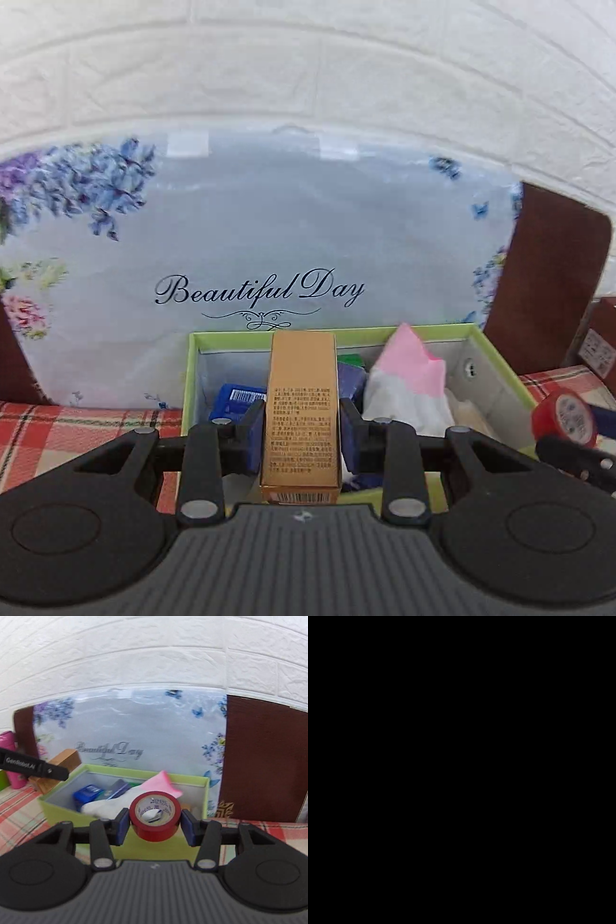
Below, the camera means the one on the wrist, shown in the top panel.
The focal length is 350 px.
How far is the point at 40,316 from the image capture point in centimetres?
24.7

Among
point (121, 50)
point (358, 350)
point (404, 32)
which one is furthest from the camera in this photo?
point (358, 350)

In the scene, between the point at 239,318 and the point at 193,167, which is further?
the point at 239,318

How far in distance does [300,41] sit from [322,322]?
234 mm

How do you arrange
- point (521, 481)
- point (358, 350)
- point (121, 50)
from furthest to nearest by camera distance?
1. point (358, 350)
2. point (121, 50)
3. point (521, 481)

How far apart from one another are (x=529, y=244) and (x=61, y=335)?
1.533 feet

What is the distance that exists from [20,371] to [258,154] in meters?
0.319

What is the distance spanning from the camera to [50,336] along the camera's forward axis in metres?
0.260

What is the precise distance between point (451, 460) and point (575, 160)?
40.4cm

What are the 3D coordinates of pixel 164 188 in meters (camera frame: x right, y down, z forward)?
(-0.102, -0.086, 0.225)

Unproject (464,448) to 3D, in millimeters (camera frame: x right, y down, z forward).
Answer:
(41, 36, 80)

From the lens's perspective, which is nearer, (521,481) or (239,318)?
(521,481)

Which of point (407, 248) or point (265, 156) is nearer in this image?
point (265, 156)

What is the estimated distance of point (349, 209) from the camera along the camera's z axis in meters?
0.262

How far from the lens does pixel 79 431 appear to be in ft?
0.915

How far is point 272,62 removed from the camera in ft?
0.699

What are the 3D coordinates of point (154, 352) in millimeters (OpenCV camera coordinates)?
(-137, 39, 293)

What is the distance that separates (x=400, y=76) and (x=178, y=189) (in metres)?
0.195

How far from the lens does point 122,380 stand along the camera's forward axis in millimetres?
303

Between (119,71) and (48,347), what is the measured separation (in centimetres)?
24.8

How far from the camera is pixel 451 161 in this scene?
0.855ft

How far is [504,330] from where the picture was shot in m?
0.368

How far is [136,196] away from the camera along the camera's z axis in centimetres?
22.2
